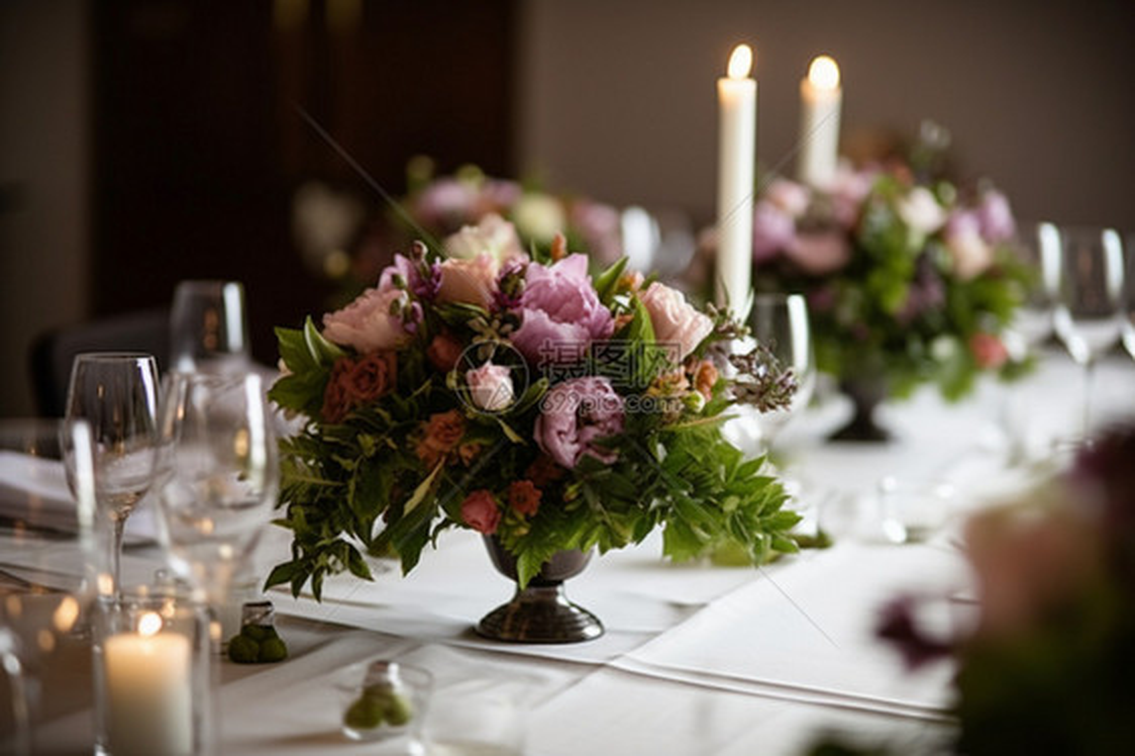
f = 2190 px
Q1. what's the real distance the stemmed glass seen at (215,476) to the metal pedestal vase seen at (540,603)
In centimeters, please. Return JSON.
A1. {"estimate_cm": 36}

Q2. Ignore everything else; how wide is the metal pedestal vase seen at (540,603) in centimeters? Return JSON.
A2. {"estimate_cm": 10}

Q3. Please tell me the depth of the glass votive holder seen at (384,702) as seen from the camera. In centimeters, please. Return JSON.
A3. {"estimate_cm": 144}

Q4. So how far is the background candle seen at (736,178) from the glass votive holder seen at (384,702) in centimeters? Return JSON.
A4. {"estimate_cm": 60}

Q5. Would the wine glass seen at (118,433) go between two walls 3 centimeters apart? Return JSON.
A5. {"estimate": false}

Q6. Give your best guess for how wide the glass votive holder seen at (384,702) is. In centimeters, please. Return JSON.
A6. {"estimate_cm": 5}

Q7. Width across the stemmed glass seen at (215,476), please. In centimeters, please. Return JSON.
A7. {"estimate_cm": 8}

